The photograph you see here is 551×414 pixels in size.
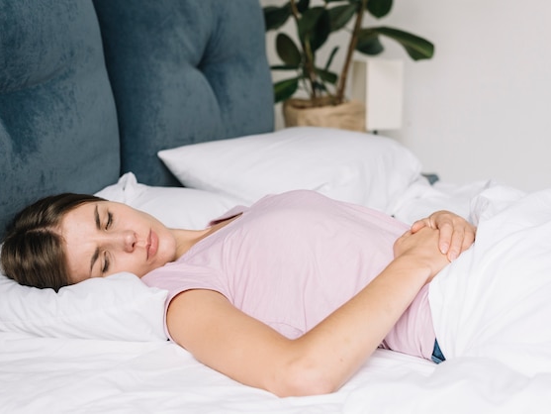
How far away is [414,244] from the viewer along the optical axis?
1232 millimetres

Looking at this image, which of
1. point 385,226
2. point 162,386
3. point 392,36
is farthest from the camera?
point 392,36

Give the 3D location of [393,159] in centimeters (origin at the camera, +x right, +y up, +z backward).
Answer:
(32, 13, -202)

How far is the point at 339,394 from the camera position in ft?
3.32

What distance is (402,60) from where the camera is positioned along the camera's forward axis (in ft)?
10.0

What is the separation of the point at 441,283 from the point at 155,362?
18.4 inches

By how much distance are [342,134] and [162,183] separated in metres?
0.52

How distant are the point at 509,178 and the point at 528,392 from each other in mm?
2368

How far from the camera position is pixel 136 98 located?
1898 millimetres

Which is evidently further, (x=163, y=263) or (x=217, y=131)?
(x=217, y=131)

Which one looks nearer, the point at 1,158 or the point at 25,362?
the point at 25,362

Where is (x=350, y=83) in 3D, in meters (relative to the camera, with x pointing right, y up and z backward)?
(0.36, 0.59, -3.50)

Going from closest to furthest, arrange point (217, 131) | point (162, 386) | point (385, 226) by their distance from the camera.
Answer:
point (162, 386)
point (385, 226)
point (217, 131)

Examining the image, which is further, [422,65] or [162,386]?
[422,65]

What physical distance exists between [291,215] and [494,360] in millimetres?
435

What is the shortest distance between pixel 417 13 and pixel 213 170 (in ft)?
5.64

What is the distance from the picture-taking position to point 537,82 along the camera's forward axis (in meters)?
2.95

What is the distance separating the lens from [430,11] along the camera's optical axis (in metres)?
3.17

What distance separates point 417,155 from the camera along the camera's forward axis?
11.1 feet

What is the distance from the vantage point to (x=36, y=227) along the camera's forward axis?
133 centimetres

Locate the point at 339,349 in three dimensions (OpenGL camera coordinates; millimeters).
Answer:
(88, -195, -1003)

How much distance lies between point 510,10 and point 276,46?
3.17ft

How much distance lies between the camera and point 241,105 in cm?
219
